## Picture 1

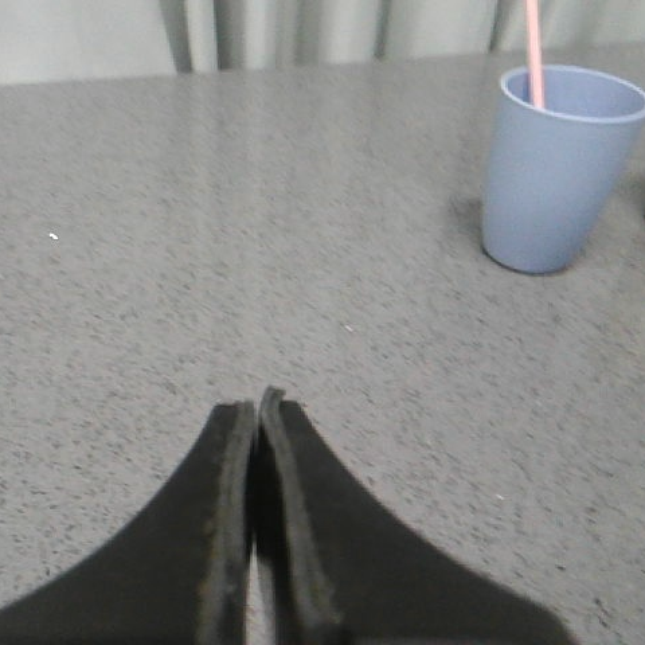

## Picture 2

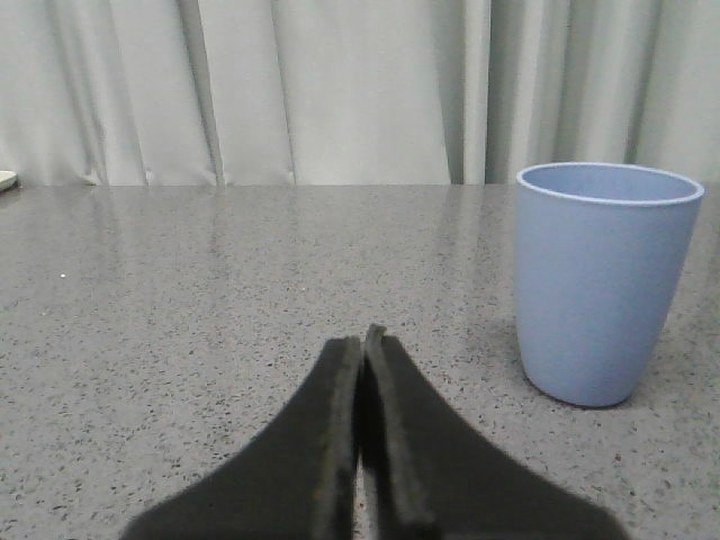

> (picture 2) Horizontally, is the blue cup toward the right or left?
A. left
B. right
B. right
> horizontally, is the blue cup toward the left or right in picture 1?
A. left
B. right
B. right
